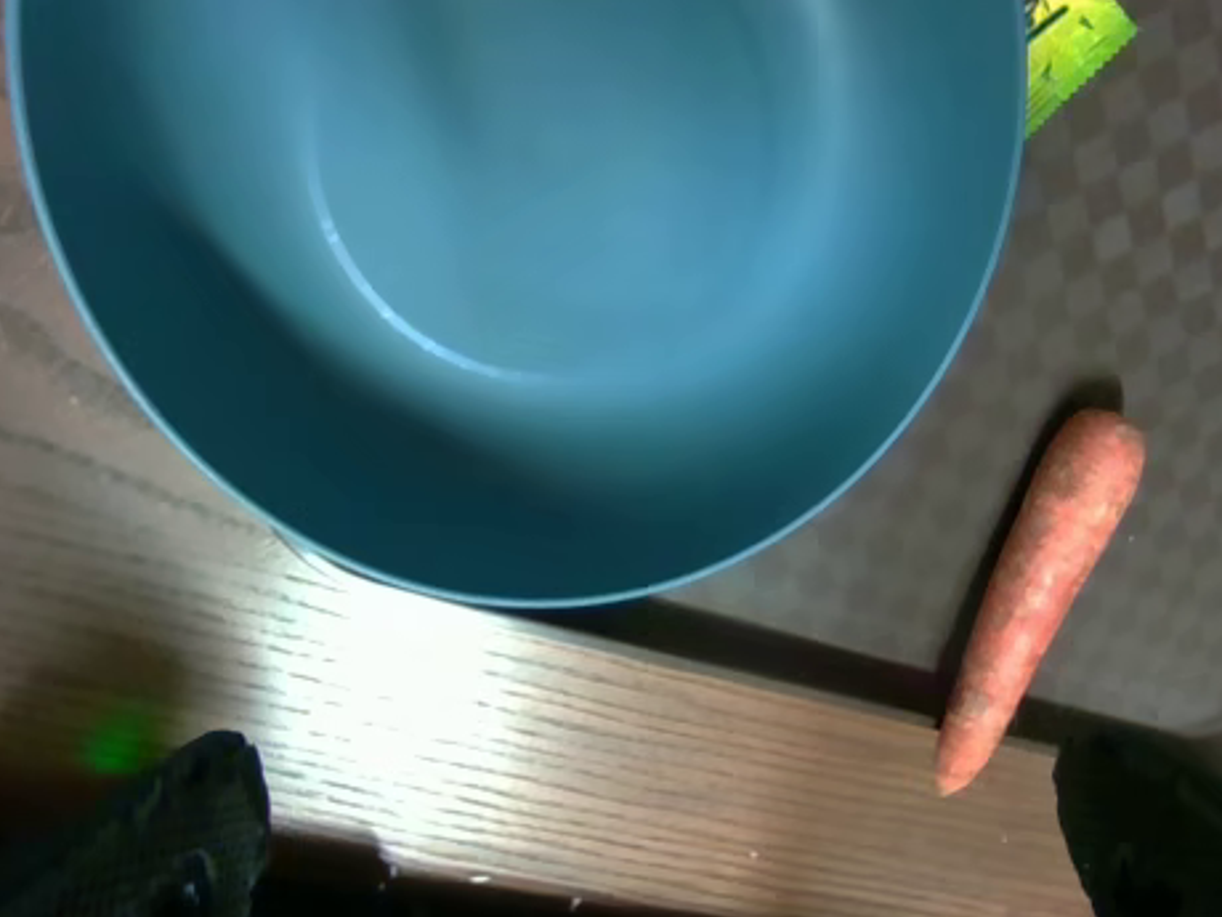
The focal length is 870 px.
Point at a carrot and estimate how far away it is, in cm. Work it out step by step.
Position in the image: (1087, 474)
Edge pixels: (935, 756), (1120, 418)
Apparent size = sqrt((1120 - 935)^2 + (756 - 418)^2) = 385 px
Real size ≈ 12.4 cm
Depth = focal length * real size / apparent size = 870 * 12.4 / 385 = 28.0 cm
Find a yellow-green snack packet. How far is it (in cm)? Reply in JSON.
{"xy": [1087, 35], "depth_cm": 22.8}
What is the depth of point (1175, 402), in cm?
28.7
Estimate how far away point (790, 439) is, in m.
0.23
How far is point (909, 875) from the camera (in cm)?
34.2
